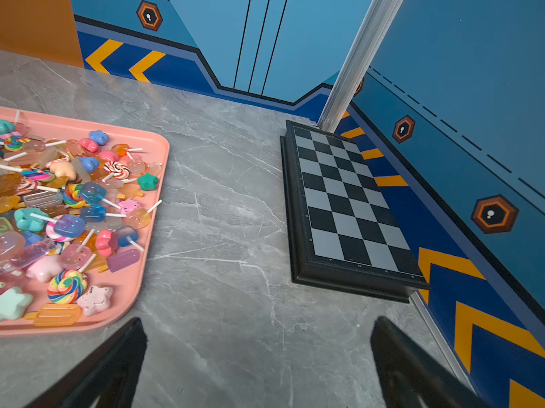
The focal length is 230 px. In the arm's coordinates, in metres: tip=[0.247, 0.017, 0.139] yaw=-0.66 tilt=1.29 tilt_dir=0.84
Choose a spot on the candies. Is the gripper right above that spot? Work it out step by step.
Candies: pixel (26, 211)
Going straight down, the gripper lands at: (217, 391)
Offset right in the picture: about -0.191 m
Offset up in the picture: about 0.105 m
Picture right, in the arm's axes = (cos(yaw), sin(yaw)) = (cos(-0.66), sin(-0.66)) = (0.790, -0.613)
Picture up, in the arm's axes = (-sin(yaw), cos(yaw)) = (0.613, 0.790)
Move = offset right * picture right + offset up * picture up = -0.191 * (0.790, -0.613) + 0.105 * (0.613, 0.790) = (-0.087, 0.200) m
Goal = tip + move = (0.247, 0.017) + (-0.087, 0.200) = (0.160, 0.217) m
Length of the move = sqrt((-0.087)^2 + 0.200^2) = 0.218 m
Lined up (within 0.02 m)? 0.218 >= 0.02, so no
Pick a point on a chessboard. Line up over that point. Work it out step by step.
Chessboard: pixel (344, 197)
Going straight down, the gripper lands at: (217, 391)
Offset right in the picture: about 0.154 m
Offset up in the picture: about 0.216 m
Picture right, in the arm's axes = (cos(yaw), sin(yaw)) = (cos(-0.66), sin(-0.66)) = (0.790, -0.613)
Picture up, in the arm's axes = (-sin(yaw), cos(yaw)) = (0.613, 0.790)
Move = offset right * picture right + offset up * picture up = 0.154 * (0.790, -0.613) + 0.216 * (0.613, 0.790) = (0.254, 0.076) m
Goal = tip + move = (0.247, 0.017) + (0.254, 0.076) = (0.501, 0.093) m
Length of the move = sqrt(0.254^2 + 0.076^2) = 0.265 m
Lined up already (within 0.02 m)? 0.265 >= 0.02, so no
